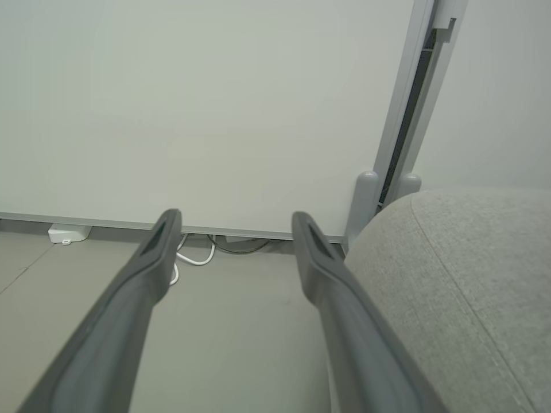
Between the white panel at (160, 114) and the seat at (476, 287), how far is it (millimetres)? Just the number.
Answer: 530
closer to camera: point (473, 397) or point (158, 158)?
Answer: point (473, 397)
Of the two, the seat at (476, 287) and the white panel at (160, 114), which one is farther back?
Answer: white panel
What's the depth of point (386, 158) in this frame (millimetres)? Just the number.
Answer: 574
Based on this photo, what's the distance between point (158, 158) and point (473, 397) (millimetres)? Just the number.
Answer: 576
